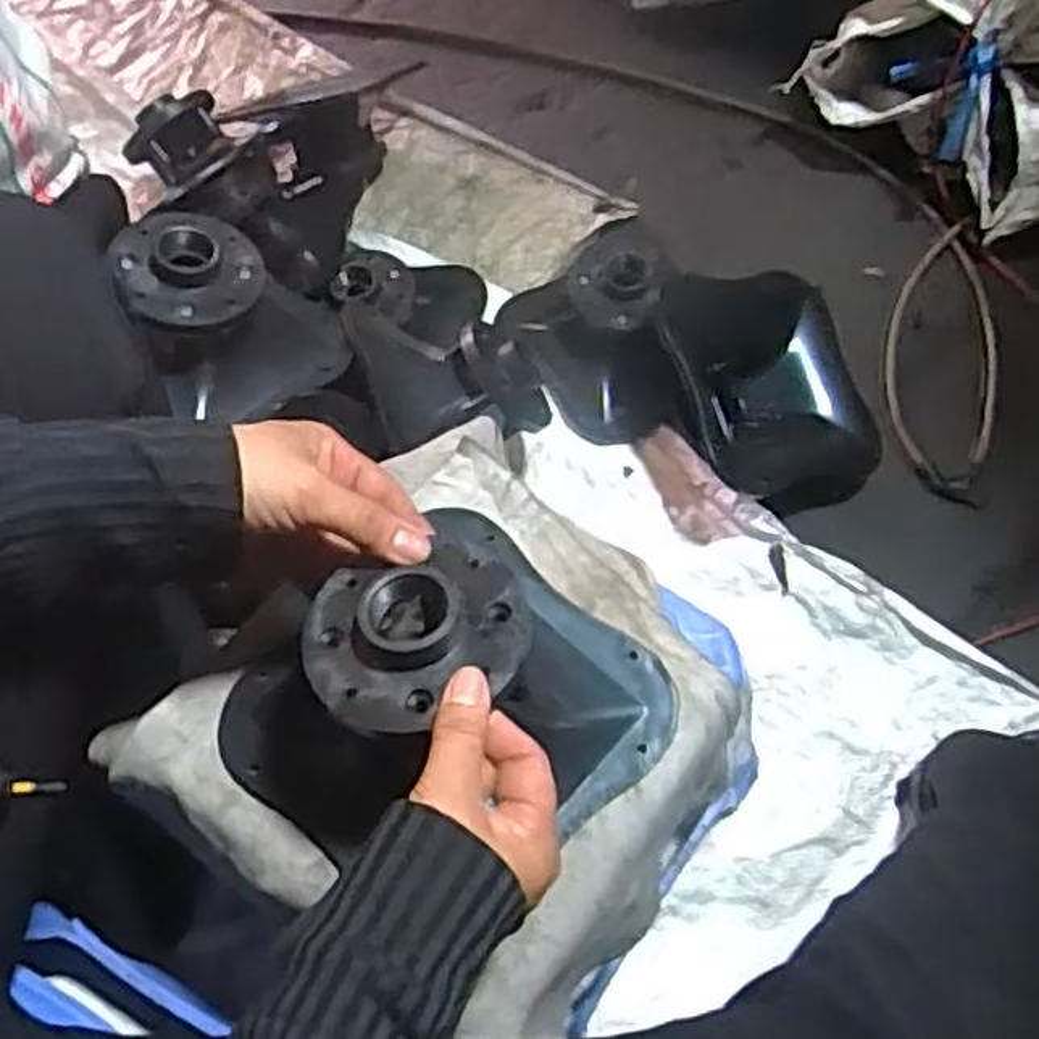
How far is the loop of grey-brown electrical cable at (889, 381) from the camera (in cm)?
89.4
